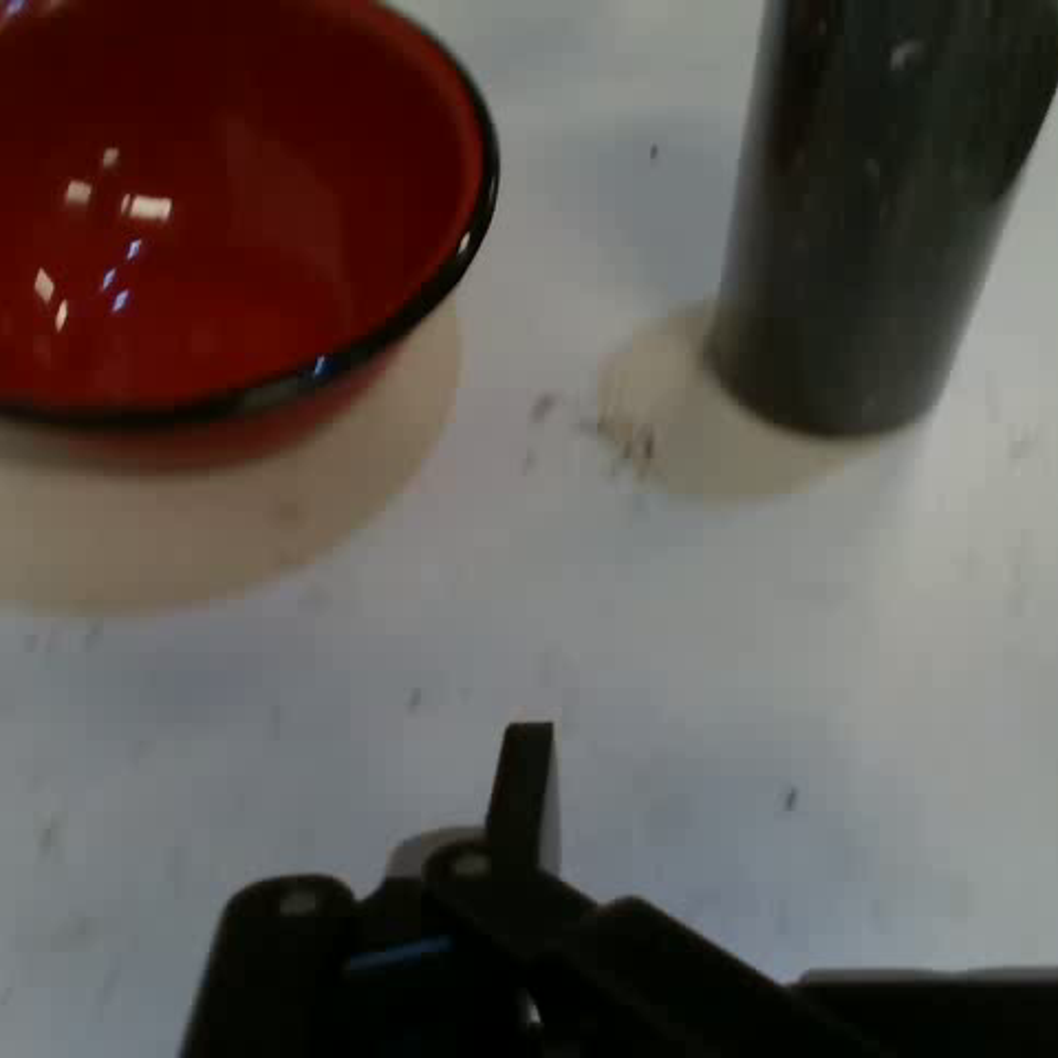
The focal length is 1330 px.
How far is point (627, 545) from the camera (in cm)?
32.7
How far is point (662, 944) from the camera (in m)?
0.109
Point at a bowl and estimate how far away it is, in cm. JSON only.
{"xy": [155, 199], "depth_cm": 37.5}
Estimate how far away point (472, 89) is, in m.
0.329
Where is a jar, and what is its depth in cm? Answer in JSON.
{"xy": [878, 199], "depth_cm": 28.3}
